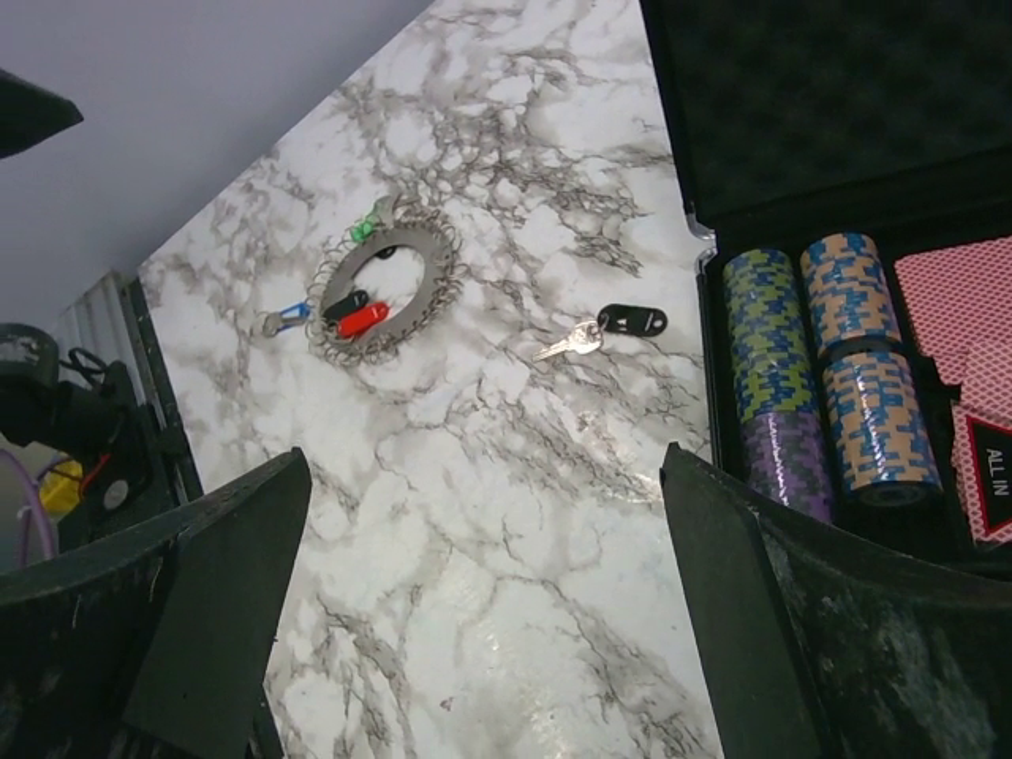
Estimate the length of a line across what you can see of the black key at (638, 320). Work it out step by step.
Physical span ≈ 4.6 cm
Opposite edges: (598, 316), (665, 324)
Span in the image = √((665 - 598)² + (324 - 316)²) = 67 px
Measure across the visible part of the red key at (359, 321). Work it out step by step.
Physical span ≈ 4.9 cm
Opposite edges: (337, 333), (388, 307)
Span in the image = √((388 - 337)² + (333 - 307)²) = 57 px
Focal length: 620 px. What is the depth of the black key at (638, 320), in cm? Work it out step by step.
Distance from the camera = focal length · physical span / span in the image = 620 · 4.6 / 67 = 42.6 cm
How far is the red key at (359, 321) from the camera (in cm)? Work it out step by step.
Distance from the camera = focal length · physical span / span in the image = 620 · 4.9 / 57 = 53.3 cm
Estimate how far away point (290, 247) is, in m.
0.648
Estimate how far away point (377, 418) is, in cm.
48.1
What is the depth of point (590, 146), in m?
0.525
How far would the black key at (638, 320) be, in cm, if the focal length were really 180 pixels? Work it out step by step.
Distance from the camera = focal length · physical span / span in the image = 180 · 4.6 / 67 = 12.4 cm
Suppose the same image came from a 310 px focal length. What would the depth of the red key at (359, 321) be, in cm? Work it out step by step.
Distance from the camera = focal length · physical span / span in the image = 310 · 4.9 / 57 = 26.6 cm
